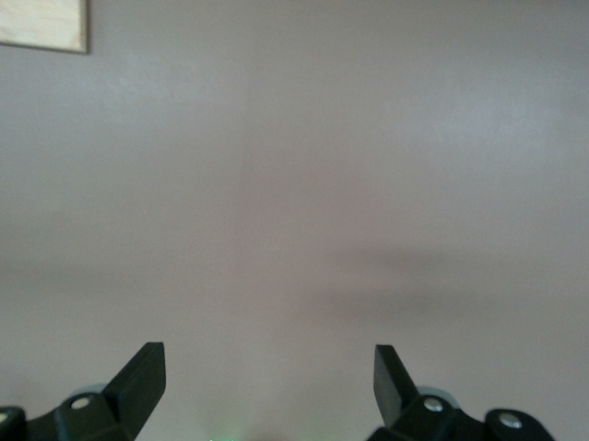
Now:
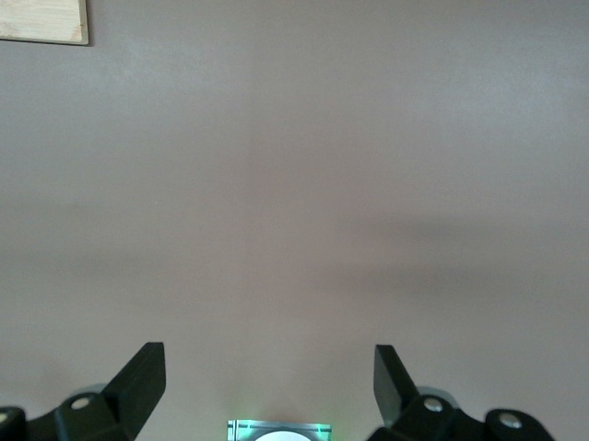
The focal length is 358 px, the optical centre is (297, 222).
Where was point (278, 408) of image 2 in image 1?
[261, 429]
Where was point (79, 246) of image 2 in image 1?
[61, 255]
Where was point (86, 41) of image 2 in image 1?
[84, 50]
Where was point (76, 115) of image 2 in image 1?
[69, 121]
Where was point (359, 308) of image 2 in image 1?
[346, 325]
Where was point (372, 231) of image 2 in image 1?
[361, 247]
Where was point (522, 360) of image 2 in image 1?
[506, 380]
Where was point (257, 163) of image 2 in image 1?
[249, 176]
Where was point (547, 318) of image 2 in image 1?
[530, 337]
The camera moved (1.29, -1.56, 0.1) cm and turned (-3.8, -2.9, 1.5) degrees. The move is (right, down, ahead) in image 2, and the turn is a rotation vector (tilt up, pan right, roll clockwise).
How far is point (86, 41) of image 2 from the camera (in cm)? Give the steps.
Match in image 1: (84, 50)
Lens distortion: small
Without the rotation = (84, 50) rotated by (3.8, 2.9, -1.5) degrees = (96, 31)
Parallax in x = 96 - 86 = 10 px
Pixels from centre = 96 - 297 = -201 px
Depth = (focal length * move right - pixels from centre * move ahead) / parallax = (358 * 1.29 - (-201) * 0.1) / 10 = (461.82 - (-20.1)) / 10 = 481.92 / 10 = 48.2 cm
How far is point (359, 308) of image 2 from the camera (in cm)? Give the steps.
Match in image 1: (346, 325)
Lens distortion: small
Without the rotation = (346, 325) rotated by (3.8, 2.9, -1.5) degrees = (366, 299)
Parallax in y = 299 - 308 = -9 px, too small to triangulate
Depth by eye ~ 60.8 cm
